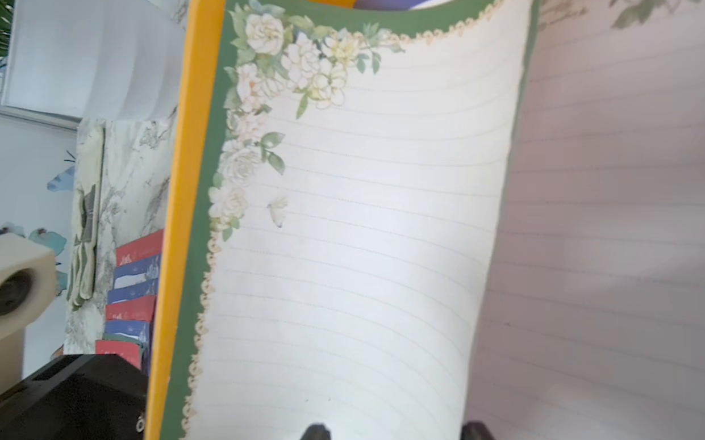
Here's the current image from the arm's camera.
Assess if the spot at (375, 352) is at a larger distance from the camera than the blue-bordered sheet near (693, 246).
=> yes
Depth to the spot at (283, 315), please. I need it in centimeters. Digits only.
=> 16.1
Depth to the spot at (601, 205), please. I need it in centimeters. Digits only.
=> 9.9
From the camera, how far is the spot at (99, 9)? I need it in centimeters. Digits only.
=> 31.3
How do the spot at (559, 259) and the spot at (449, 325) compare, which is closer to the camera?
=> spot at (559, 259)
